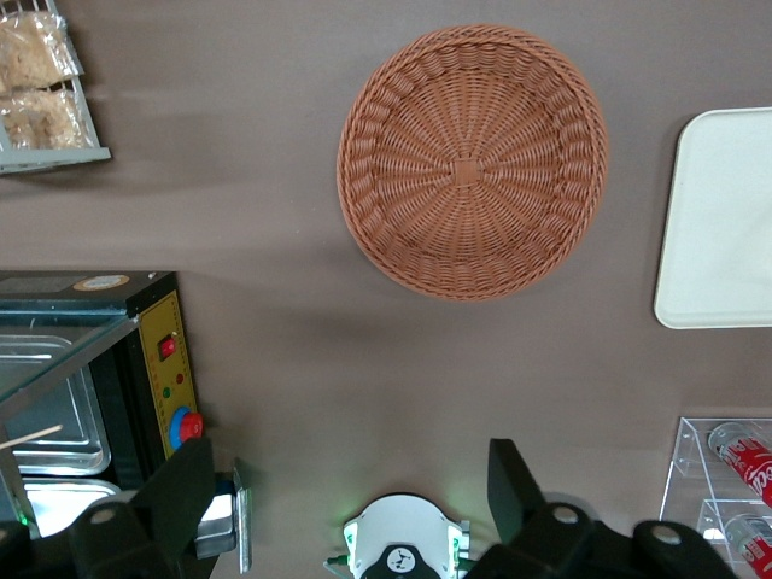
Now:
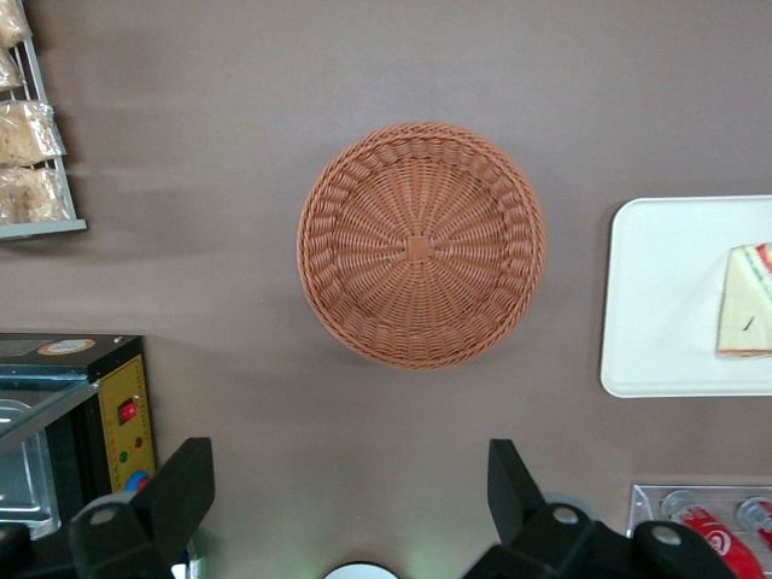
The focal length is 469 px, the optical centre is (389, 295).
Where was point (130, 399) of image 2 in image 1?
[169, 336]
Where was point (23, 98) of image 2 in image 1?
[31, 9]
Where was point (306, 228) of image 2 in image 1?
[347, 150]
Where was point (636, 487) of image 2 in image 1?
[683, 420]
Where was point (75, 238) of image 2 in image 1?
[99, 168]
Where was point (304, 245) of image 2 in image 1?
[345, 169]
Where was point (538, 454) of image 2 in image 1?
[584, 387]
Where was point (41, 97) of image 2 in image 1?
[51, 7]
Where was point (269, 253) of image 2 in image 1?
[305, 181]
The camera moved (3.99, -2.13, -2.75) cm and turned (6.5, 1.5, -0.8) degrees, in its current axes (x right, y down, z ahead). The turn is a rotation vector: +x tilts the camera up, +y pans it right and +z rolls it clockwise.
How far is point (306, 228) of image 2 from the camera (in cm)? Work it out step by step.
Same point in image 1: (347, 150)
Lens distortion: small
Without the rotation = (347, 150) rotated by (-6.5, -1.5, 0.8) degrees = (338, 206)
Parallax in x = 338 - 306 = 32 px
Pixels from centre = 338 - 389 = -51 px
Depth = (focal length * move right - pixels from centre * move ahead) / parallax = (469 * 3.99 - (-51) * (-2.75)) / 32 = (1871.31 - 140.25) / 32 = 1731.06 / 32 = 54.1 cm
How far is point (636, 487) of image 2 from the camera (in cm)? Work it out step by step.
Same point in image 1: (683, 420)
Lens distortion: small
Without the rotation = (683, 420) rotated by (-6.5, -1.5, 0.8) degrees = (675, 481)
Parallax in x = 675 - 636 = 39 px
Pixels from centre = 675 - 389 = 286 px
Depth = (focal length * move right - pixels from centre * move ahead) / parallax = (469 * 3.99 - 286 * (-2.75)) / 39 = (1871.31 - (-786.5)) / 39 = 2657.81 / 39 = 68.1 cm
